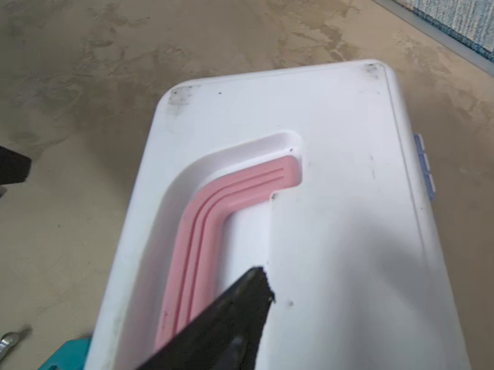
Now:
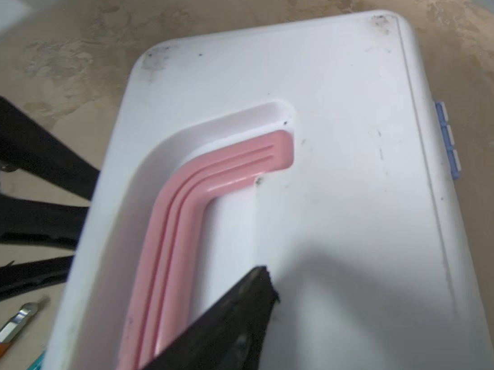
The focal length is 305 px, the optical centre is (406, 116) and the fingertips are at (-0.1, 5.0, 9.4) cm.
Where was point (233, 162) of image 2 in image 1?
[249, 182]
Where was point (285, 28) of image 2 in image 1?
[292, 72]
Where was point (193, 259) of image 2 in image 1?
[216, 263]
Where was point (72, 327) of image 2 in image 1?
[117, 318]
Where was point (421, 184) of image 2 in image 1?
[406, 198]
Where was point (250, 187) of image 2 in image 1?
[265, 202]
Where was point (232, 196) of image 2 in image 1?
[248, 210]
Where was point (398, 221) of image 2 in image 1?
[387, 227]
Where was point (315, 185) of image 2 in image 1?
[319, 199]
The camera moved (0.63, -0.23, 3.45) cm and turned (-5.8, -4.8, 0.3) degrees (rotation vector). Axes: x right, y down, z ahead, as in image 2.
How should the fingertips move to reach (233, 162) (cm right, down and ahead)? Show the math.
Match in image 1: (249, 182)
Lens distortion: small
Corrected for the turn = (249, 182) rotated by (5.8, 4.8, -0.3) degrees = (283, 149)
Disparity in x = 283 - 233 = 50 px
Pixels from centre = 283 - 406 = -123 px
Depth = (focal length · move right - pixels from centre · move ahead) / disparity = (305 · 0.63 - (-123) · 3.45) / 50 = (192.15 - (-424.35)) / 50 = 616.5 / 50 = 12.3 cm
Right of the camera = (x - centre x) · depth / focal length = (233 - 406) · 12.3 / 305 = -7.0 cm
Down from the camera = (y - centre y) · depth / focal length = (162 - 116) · 12.3 / 305 = 1.9 cm
From the fingertips = (right, down, depth) - fingertips = (-7.0, 1.9, 12.3) - (-0.1, 5.0, 9.4) = (-6.9, -3.1, 2.9) cm
Between the fingers? no
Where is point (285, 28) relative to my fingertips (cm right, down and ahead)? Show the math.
Match in image 1: (292, 72)
Lens distortion: small
Corrected for the turn = (292, 72) rotated by (5.8, 4.8, -0.3) degrees = (318, 42)
Disparity in x = 318 - 285 = 33 px
Pixels from centre = 318 - 406 = -88 px
Depth = (focal length · move right - pixels from centre · move ahead) / disparity = (305 · 0.63 - (-88) · 3.45) / 33 = (192.15 - (-303.6)) / 33 = 495.75 / 33 = 15.0 cm
Right of the camera ≈ -6.0 cm
Down from the camera ≈ -4.0 cm
From the fingertips = (right, down, depth) - fingertips = (-6.0, -4.0, 15.0) - (-0.1, 5.0, 9.4) = (-5.9, -9.0, 5.6) cm
Between the fingers? no
